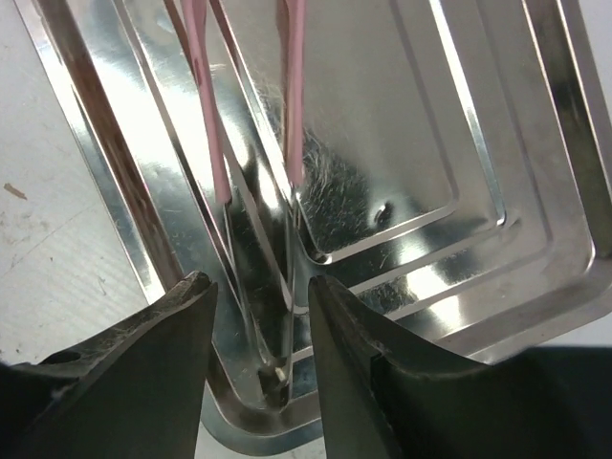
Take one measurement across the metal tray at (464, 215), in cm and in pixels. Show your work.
Real size ≈ 26.2 cm
Edge pixels: (122, 237), (588, 41)
Size in the image = √((588 − 122)² + (237 − 41)²) = 506 px
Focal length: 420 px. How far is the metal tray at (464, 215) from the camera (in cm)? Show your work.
Depth = focal length × real size ÷ size in the image = 420 × 26.2 ÷ 506 = 21.7 cm
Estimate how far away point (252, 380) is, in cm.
22.7
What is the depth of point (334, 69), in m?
0.212
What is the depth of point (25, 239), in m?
0.210
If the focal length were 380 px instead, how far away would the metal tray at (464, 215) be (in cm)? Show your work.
Depth = focal length × real size ÷ size in the image = 380 × 26.2 ÷ 506 = 19.7 cm
